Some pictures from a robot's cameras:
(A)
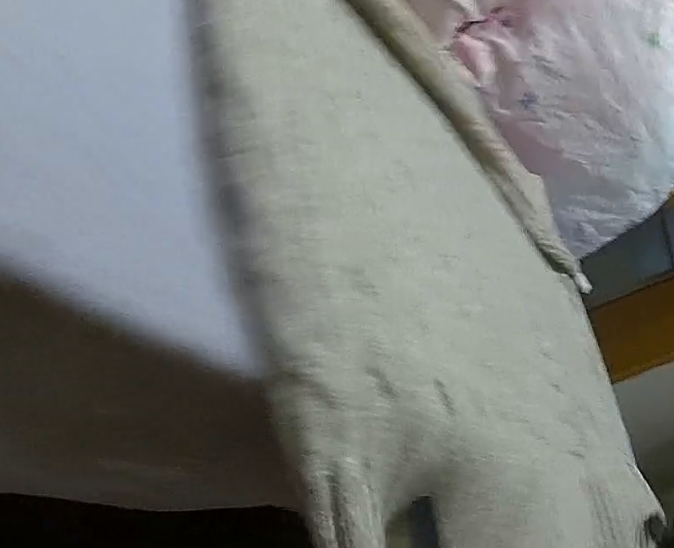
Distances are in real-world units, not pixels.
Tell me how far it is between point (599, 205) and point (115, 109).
About 70.7 cm
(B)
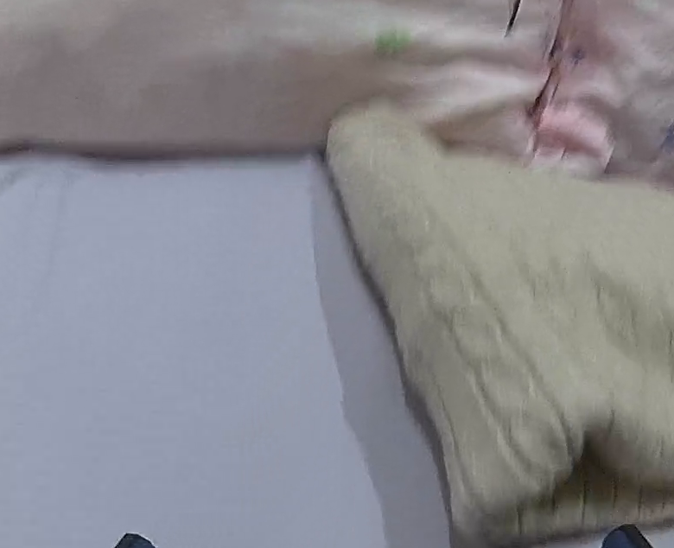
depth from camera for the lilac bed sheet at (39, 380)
About 18.2 cm
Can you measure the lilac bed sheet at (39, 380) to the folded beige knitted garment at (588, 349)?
About 19.5 cm
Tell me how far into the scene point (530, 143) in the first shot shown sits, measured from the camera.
About 59.0 cm
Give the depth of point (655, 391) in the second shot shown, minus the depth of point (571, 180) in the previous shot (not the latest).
-49.1 cm
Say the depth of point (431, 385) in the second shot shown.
About 15.4 cm
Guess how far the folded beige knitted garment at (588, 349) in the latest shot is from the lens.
About 14.6 cm
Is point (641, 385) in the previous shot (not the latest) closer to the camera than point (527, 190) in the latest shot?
No
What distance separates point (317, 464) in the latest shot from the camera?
About 17.8 cm
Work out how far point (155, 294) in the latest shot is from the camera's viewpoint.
About 22.2 cm
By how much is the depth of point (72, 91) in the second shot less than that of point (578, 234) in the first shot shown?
45.2 cm
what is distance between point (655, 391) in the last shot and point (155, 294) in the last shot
About 19.7 cm
